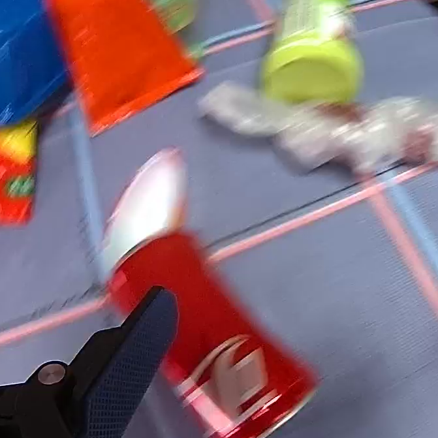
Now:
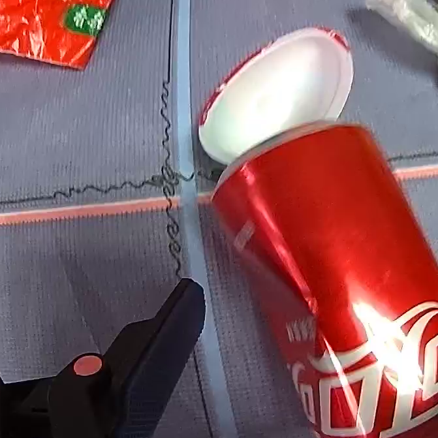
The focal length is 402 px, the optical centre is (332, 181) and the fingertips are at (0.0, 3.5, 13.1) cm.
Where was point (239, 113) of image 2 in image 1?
[130, 231]
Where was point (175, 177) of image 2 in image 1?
[102, 284]
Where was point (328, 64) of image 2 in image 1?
[175, 177]
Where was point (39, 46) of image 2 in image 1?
out of view
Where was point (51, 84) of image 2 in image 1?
[11, 238]
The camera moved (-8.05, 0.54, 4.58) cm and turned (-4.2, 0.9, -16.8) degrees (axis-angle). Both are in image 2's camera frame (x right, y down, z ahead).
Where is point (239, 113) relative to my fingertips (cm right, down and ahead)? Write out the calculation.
In image 1: (130, 231)
Lens distortion: too large to triangulate
Estimated depth ≈ 14.7 cm
Right of the camera ≈ -3.5 cm
Down from the camera ≈ -2.6 cm
Offset = (right, down, depth) - fingertips = (-3.5, -2.6, 14.7) - (0.0, 3.5, 13.1) = (-3.5, -6.1, 1.6) cm
If I closed now, would that point be between the fingertips? no
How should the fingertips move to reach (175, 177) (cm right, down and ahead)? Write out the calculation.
In image 1: (102, 284)
Lens distortion: too large to triangulate
Estimated depth ≈ 14.9 cm
Right of the camera ≈ -6.2 cm
Down from the camera ≈ -0.2 cm
Offset = (right, down, depth) - fingertips = (-6.2, -0.2, 14.9) - (0.0, 3.5, 13.1) = (-6.2, -3.7, 1.8) cm
If I closed now, would that point be between the fingertips? no
